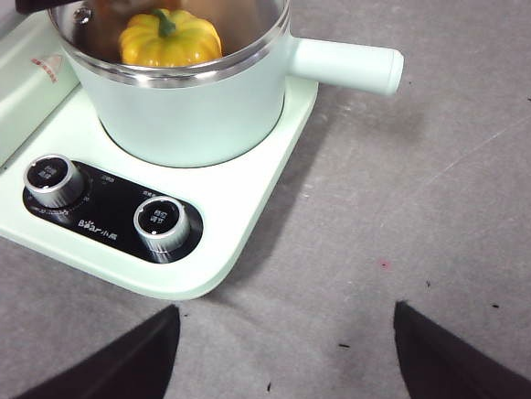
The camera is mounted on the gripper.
Lining the jaws up with the steamer at (196, 110) requires a translation of 0.057 m left and 0.041 m up.
Judging by the wrist camera, the tool tip reaches alignment with the pumpkin at (170, 38) by moving up.
Projected onto the approach axis, the distance from the fingertips to the pumpkin at (170, 38) comes to 0.235 m.
Measured from the camera, the steamer at (196, 110) is 0.265 m away.
Laterally, the pumpkin at (170, 38) lies away from the gripper tips by 0.087 m left.
